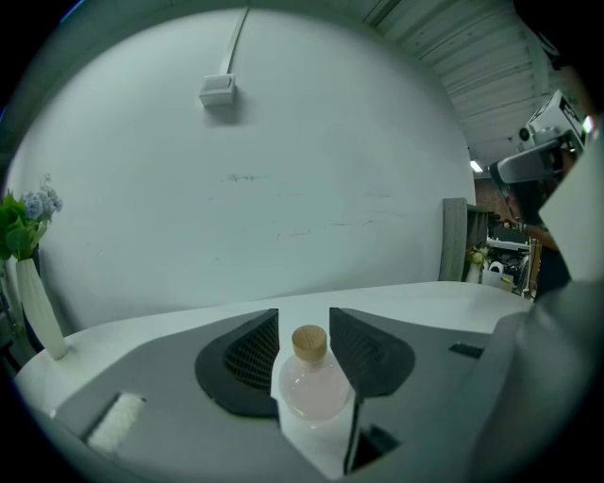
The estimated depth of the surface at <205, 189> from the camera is 28.1 centimeters.
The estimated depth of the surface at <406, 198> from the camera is 46.5 centimeters.
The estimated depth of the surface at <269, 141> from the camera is 31.1 centimeters.
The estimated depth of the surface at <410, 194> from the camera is 46.9 centimeters.
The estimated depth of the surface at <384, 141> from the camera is 41.0 centimeters.
